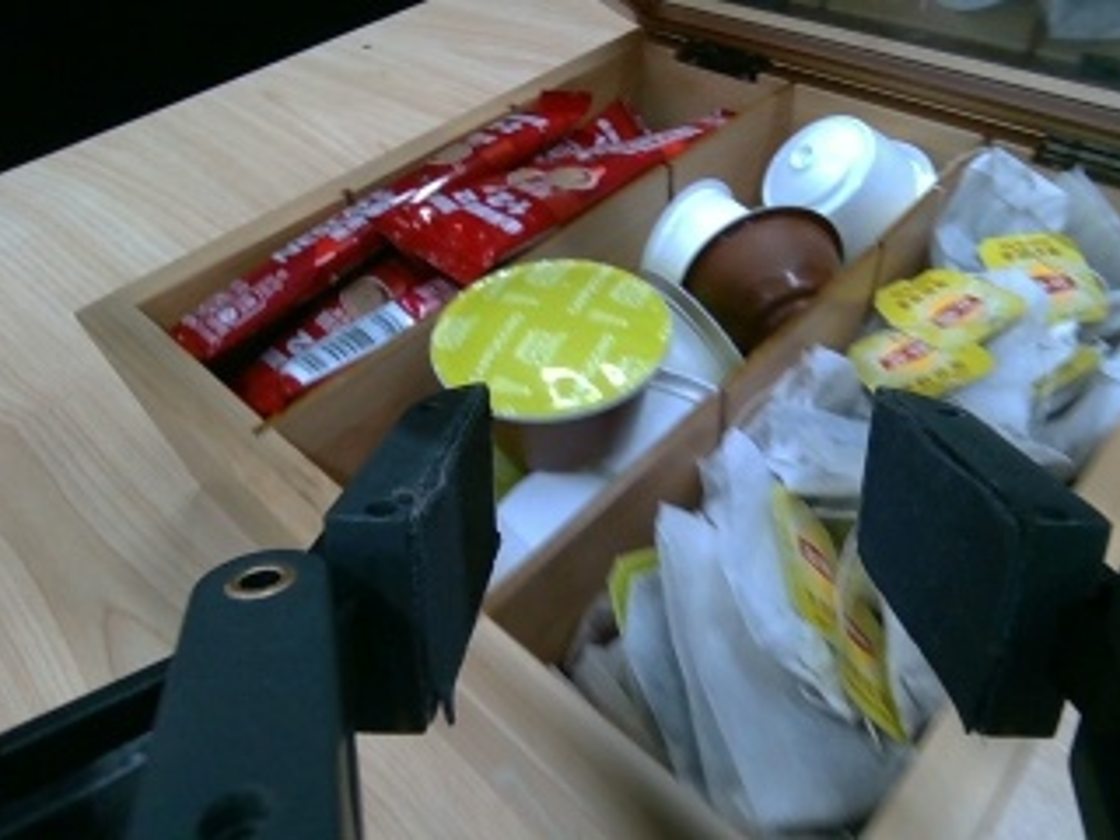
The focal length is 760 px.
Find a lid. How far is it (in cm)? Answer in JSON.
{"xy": [554, 334], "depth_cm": 16.4}
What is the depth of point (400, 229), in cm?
20.4
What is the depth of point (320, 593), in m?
0.064
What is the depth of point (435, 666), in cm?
7.5
